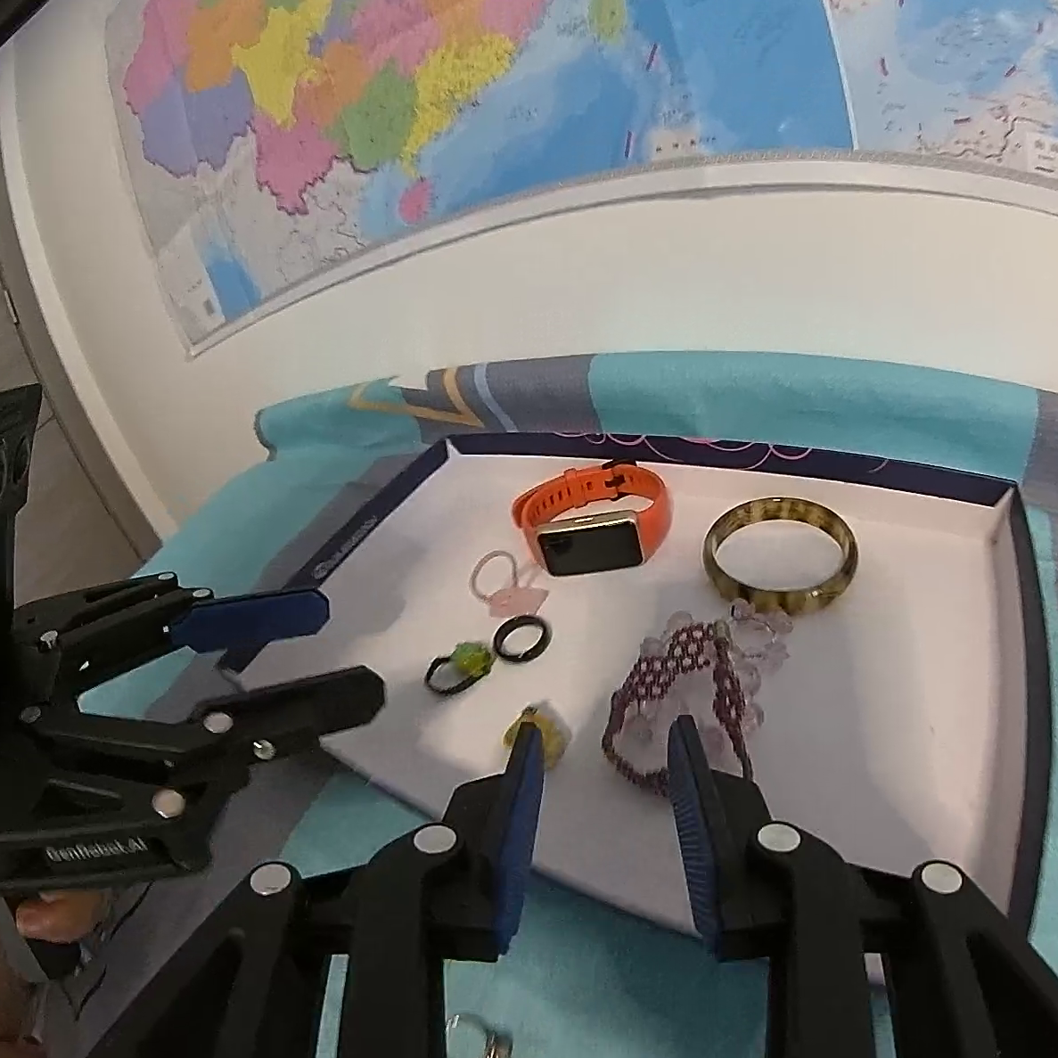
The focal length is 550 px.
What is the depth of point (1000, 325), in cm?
19.2
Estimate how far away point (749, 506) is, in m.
0.224
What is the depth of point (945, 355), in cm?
21.8
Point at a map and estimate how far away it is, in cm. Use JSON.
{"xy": [338, 170], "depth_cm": 27.8}
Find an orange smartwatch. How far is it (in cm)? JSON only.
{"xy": [610, 540], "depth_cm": 21.7}
